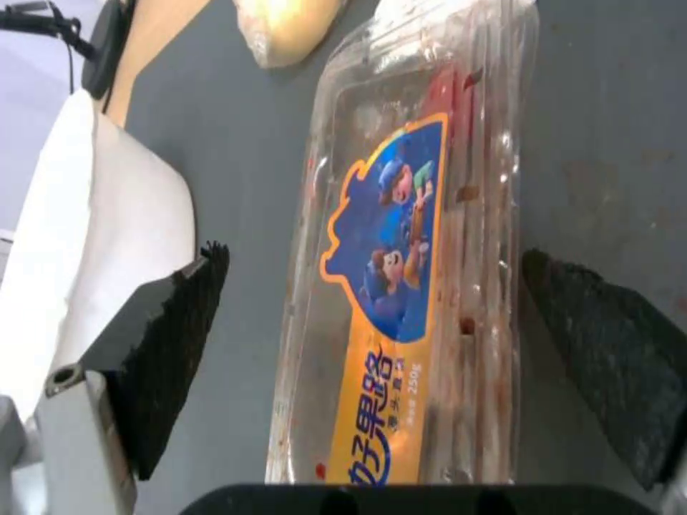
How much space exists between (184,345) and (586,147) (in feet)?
0.474

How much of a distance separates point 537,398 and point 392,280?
0.060 meters

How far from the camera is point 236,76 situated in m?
0.308

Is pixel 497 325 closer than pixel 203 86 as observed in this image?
Yes

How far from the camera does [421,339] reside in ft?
0.376

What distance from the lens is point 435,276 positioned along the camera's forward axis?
11.7 cm

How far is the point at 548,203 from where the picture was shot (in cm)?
13.2

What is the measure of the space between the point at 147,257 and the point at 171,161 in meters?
0.142

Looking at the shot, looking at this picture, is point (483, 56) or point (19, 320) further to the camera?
point (19, 320)

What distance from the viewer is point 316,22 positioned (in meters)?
0.221

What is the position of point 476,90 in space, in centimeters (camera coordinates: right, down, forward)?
(4.9, -4.6, 12.7)

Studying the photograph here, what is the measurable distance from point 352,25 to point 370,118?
3.77 inches

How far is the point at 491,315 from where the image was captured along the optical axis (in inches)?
4.39

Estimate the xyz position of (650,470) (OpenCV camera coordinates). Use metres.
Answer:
(0.063, 0.033, 0.071)

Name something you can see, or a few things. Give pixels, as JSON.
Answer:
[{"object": "clear tray", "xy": [407, 286]}]

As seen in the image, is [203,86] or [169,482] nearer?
[169,482]

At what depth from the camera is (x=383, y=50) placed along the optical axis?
6.17 inches

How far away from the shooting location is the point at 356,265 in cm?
13.7
